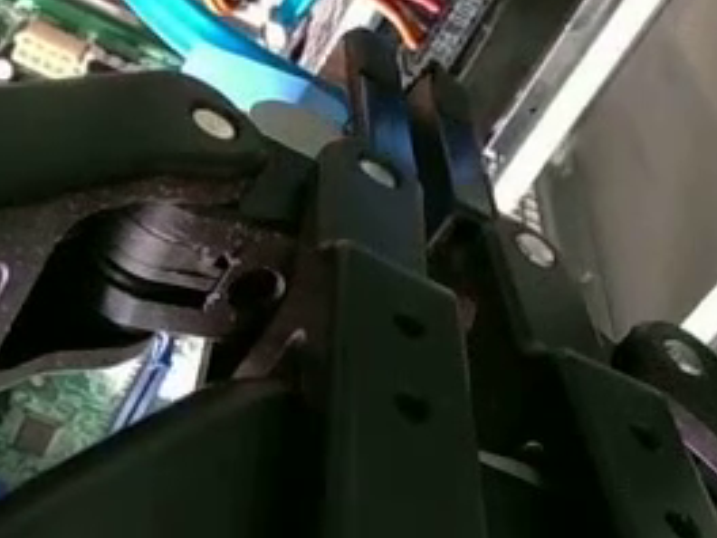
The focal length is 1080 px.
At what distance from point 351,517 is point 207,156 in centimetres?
4.6

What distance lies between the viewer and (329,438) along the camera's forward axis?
0.08 meters

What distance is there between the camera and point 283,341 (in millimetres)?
102

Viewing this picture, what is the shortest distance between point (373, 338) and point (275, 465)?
0.045ft

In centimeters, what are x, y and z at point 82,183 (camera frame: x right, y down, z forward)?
(-2.4, -0.8, 9.4)

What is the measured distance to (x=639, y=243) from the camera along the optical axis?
282 mm

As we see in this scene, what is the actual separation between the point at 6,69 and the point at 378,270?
26.4 cm

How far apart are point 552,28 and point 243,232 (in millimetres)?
91

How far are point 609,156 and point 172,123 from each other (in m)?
0.24

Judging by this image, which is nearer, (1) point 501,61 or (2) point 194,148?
(2) point 194,148

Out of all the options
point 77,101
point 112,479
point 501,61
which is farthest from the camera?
point 501,61

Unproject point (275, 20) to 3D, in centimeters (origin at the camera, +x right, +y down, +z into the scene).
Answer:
(-2.1, -6.3, 26.8)

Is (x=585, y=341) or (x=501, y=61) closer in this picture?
(x=585, y=341)

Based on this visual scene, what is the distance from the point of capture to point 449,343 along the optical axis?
95 mm

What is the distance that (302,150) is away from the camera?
4.89 inches

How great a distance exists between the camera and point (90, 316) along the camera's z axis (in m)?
0.11

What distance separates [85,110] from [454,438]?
0.05 meters

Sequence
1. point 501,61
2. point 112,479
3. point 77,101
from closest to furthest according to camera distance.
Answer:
point 112,479
point 77,101
point 501,61

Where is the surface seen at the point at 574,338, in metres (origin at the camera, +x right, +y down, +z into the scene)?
(0.023, 0.007, 0.115)

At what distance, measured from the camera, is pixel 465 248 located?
129 mm

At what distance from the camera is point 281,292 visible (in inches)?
4.58

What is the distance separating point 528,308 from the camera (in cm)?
11.6
